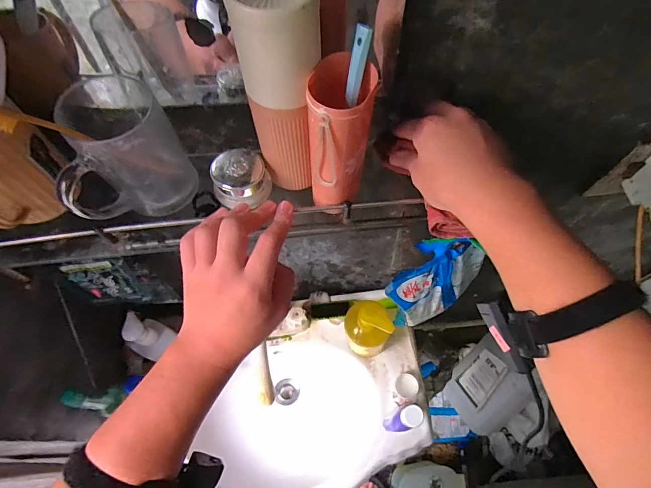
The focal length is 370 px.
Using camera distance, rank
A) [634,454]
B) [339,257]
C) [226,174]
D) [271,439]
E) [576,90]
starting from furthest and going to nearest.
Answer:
1. [271,439]
2. [339,257]
3. [576,90]
4. [226,174]
5. [634,454]

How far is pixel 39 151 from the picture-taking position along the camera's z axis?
1.155 feet

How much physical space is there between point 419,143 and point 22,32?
36.3 cm

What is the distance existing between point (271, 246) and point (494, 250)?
0.634 feet

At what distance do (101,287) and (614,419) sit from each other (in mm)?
567

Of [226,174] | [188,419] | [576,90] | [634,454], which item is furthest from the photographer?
[576,90]

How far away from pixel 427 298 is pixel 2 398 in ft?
1.947

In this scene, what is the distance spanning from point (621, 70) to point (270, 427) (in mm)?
931

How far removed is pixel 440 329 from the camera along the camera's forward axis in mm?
1146

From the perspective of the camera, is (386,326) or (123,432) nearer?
(123,432)

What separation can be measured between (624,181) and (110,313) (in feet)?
2.870

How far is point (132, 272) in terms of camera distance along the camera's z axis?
51.6 centimetres

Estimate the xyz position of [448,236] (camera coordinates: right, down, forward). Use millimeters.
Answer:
(130, -8, 374)

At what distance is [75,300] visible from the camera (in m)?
0.598

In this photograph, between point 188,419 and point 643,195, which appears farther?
point 643,195

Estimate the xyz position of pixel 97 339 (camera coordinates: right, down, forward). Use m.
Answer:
(-0.372, 0.159, 0.646)

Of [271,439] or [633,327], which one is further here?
[271,439]

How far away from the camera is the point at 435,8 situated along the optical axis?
1.099 feet

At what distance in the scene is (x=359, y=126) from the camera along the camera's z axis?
303mm

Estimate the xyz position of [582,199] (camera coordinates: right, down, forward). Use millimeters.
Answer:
(492, -84, 652)

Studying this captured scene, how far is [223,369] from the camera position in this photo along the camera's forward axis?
35.0 centimetres

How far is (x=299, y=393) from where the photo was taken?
0.870 m

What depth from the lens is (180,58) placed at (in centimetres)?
43.7
